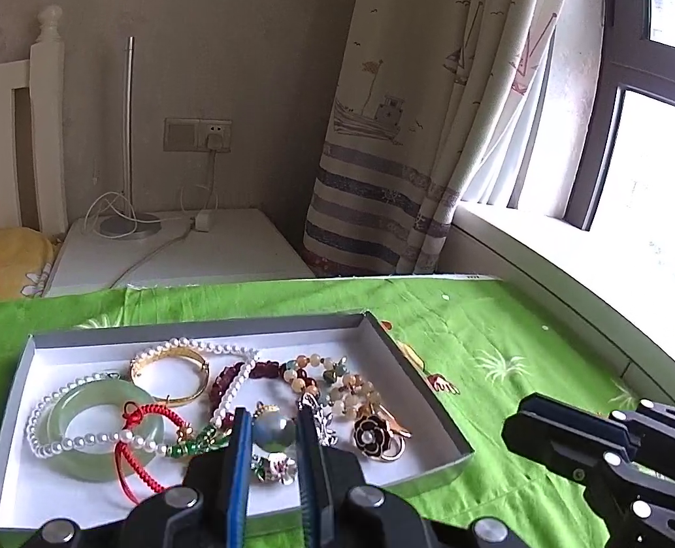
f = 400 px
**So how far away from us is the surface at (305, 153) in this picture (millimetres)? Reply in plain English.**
Roughly 1096 mm.

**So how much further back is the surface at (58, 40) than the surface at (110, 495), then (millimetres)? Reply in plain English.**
Something like 461 mm.

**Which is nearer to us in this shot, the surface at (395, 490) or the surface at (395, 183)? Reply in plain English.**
The surface at (395, 490) is closer.

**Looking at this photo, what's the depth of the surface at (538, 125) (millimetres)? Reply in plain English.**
723 mm or so.

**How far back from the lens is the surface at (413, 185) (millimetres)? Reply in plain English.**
Approximately 808 mm.

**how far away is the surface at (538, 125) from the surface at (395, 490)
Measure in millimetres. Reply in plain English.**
777 mm or so.

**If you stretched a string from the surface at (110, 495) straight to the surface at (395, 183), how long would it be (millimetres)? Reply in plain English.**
I'd say 772 mm.

